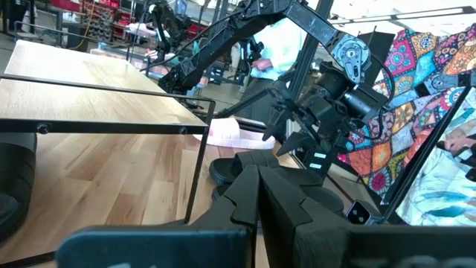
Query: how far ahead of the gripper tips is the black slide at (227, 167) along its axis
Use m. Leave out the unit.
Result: 0.330
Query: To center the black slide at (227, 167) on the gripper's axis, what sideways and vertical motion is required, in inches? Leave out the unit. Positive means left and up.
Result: 1.4, -6.6
